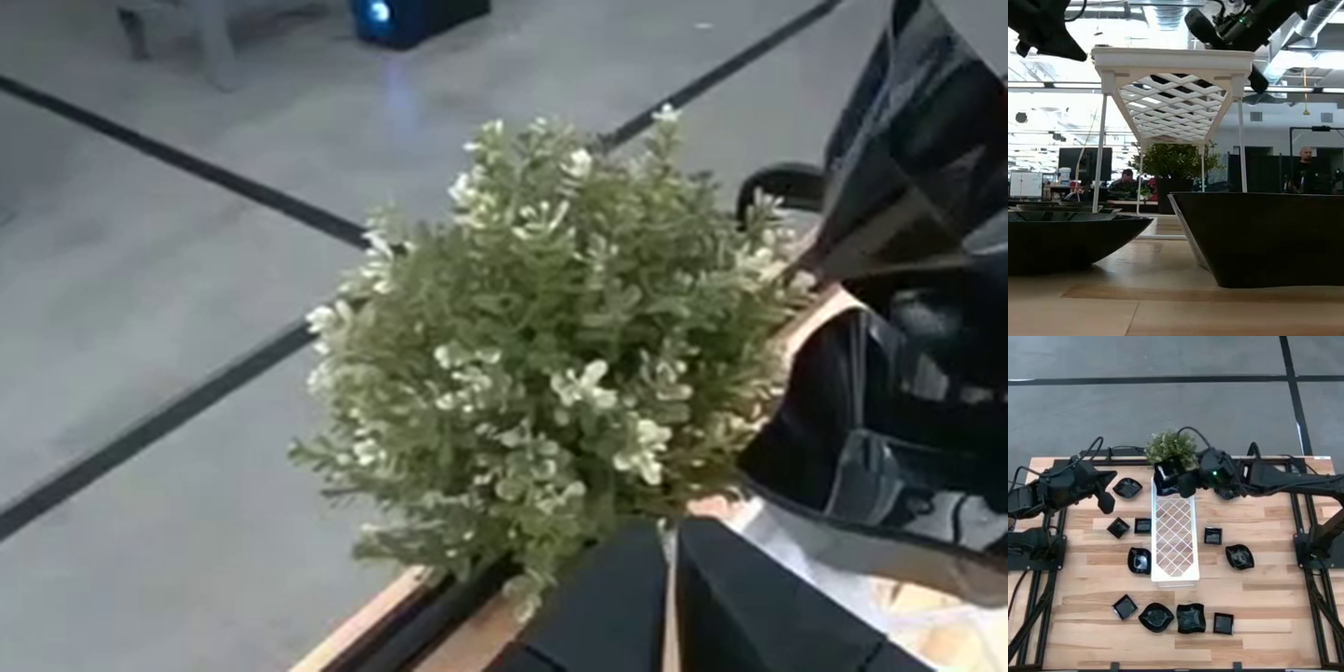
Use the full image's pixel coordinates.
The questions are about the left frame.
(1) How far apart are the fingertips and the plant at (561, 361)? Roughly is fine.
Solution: ~205 mm
